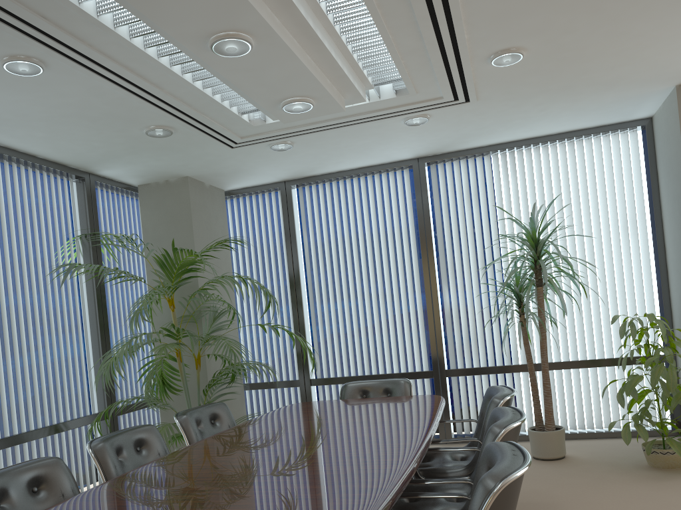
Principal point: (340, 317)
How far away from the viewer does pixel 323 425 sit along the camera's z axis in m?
3.78

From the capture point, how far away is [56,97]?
3.81 m

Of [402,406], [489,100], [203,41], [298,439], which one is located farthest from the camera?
[489,100]

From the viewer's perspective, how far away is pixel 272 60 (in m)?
3.18

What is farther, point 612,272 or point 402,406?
point 612,272

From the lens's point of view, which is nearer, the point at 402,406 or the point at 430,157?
the point at 402,406

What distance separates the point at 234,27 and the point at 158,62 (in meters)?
0.87

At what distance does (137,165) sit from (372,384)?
2986 mm

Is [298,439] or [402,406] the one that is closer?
[298,439]

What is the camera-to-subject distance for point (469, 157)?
6.12 metres

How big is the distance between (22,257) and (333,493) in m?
3.82

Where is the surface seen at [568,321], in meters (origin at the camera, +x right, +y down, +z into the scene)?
(2.31, 0.04, 5.93)

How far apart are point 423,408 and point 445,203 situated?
290cm

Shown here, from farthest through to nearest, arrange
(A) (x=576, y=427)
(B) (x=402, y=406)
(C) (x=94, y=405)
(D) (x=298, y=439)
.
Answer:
(A) (x=576, y=427) → (C) (x=94, y=405) → (B) (x=402, y=406) → (D) (x=298, y=439)

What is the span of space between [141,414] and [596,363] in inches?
183

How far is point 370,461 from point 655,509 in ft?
7.34

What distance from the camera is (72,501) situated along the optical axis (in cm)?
253

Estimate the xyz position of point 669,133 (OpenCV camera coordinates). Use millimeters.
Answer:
(2837, -1585, 5058)

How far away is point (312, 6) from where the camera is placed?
302cm

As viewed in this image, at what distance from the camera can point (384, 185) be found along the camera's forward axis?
21.1 ft

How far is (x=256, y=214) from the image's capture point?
22.4ft

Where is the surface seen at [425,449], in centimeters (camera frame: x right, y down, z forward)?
(42, 66, 293)

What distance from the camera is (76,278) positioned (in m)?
5.48
